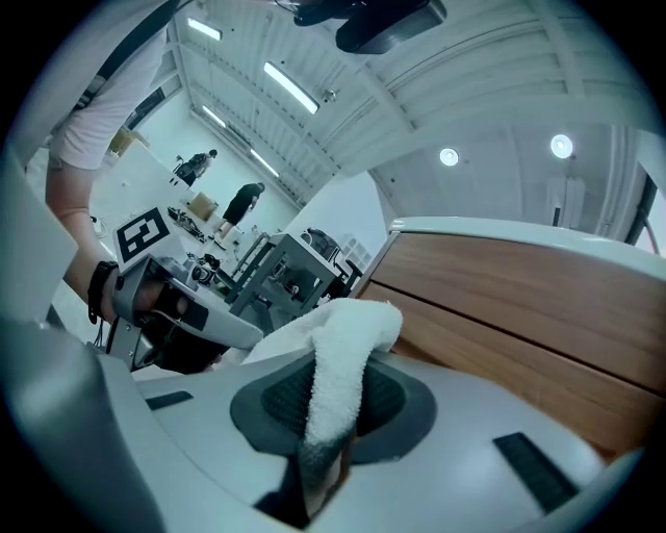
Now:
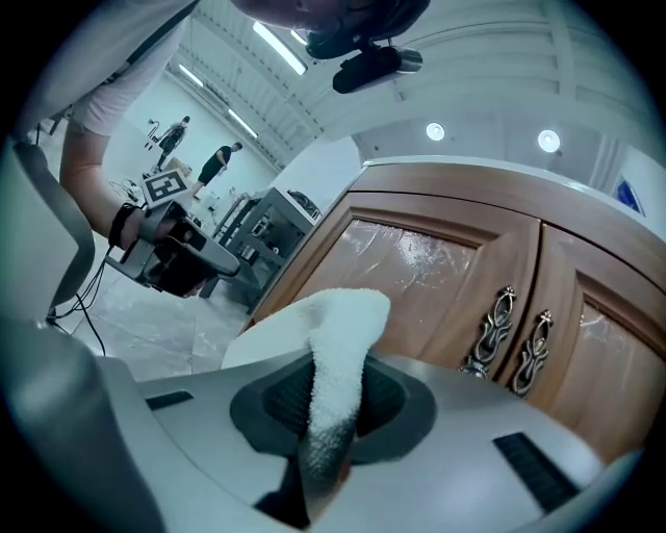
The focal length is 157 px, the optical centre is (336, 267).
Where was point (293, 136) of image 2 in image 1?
[312, 174]
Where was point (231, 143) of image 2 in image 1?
[255, 181]
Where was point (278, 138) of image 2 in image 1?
[298, 177]
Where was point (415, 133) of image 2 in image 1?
[429, 161]
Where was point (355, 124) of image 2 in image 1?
[370, 159]
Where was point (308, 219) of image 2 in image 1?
[325, 264]
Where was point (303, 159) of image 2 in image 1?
[322, 197]
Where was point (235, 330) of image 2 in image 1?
hidden
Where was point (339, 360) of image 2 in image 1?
on the gripper
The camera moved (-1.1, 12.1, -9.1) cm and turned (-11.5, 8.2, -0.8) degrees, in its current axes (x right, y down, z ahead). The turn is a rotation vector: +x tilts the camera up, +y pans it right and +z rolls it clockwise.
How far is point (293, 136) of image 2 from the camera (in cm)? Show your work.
Match in image 1: (312, 174)
Lens distortion: too large to triangulate
Depth ≈ 356.0 cm
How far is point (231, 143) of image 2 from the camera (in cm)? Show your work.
Match in image 1: (255, 181)
Lens distortion: too large to triangulate
Depth ≈ 380.4 cm
